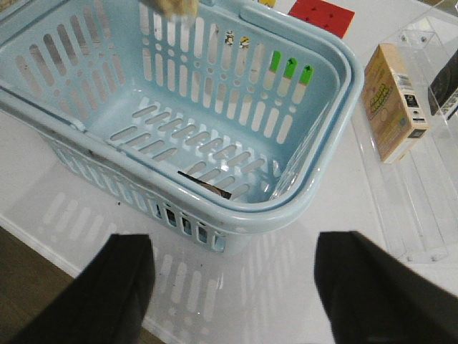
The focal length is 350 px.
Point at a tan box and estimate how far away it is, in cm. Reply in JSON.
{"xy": [396, 118], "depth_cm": 46.7}
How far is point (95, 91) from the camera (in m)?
0.454
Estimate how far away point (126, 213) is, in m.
0.427
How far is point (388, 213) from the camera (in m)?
0.467
